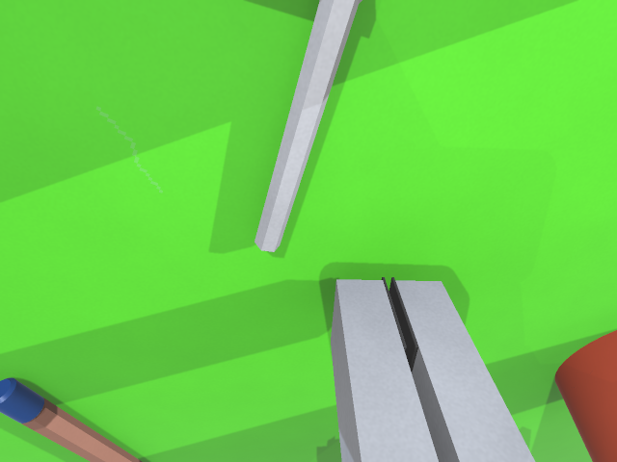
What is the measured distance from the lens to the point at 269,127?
7.5cm

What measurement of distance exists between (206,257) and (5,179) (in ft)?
0.141

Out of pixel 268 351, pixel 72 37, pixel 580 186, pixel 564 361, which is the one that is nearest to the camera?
pixel 72 37

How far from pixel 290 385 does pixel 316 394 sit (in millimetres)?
14

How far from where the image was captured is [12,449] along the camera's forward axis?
14.7 cm

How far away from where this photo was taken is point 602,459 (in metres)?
0.138

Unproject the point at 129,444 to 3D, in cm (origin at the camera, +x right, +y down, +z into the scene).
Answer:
(-7.4, 8.8, 15.7)

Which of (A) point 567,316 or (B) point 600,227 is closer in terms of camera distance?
(B) point 600,227

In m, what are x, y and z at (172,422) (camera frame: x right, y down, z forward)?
(-0.054, 0.075, 0.149)

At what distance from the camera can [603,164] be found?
0.301 feet

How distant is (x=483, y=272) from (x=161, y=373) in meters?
0.108

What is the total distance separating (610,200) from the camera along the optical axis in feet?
0.329

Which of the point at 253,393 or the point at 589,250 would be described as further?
the point at 253,393

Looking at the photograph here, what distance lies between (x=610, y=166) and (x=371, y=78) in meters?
0.067

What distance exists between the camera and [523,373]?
162 millimetres

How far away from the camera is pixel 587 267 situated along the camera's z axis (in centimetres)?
11.8

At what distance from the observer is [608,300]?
13.2 cm

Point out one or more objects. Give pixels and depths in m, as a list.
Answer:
- hex key (305,115): 0.068 m
